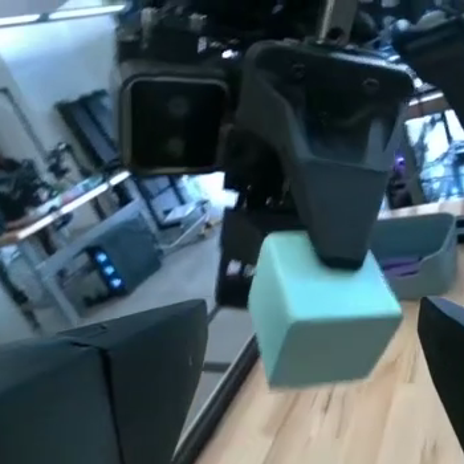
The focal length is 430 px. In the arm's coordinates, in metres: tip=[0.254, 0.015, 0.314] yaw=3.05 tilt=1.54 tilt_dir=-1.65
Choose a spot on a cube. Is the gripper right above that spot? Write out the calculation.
Cube: at (322, 312)
Going straight down, the gripper lands at: (311, 317)
Offset right in the picture ≈ 0.003 m
Offset up in the picture ≈ 0.001 m
Picture right, in the arm's axes = (cos(yaw), sin(yaw)) = (cos(3.05), sin(3.05)) = (-0.996, 0.091)
Picture up, in the arm's axes = (-sin(yaw), cos(yaw)) = (-0.091, -0.996)
Move = offset right · picture right + offset up · picture up = 0.003 · (-0.996, 0.091) + 0.001 · (-0.091, -0.996) = (-0.003, -0.001) m
Target = tip + move = (0.254, 0.015) + (-0.003, -0.001) = (0.251, 0.014) m
Distance to move = √((-0.003)² + (-0.001)²) = 0.003 m
Lined up (within 0.02 m)? 0.003 < 0.02, so yes
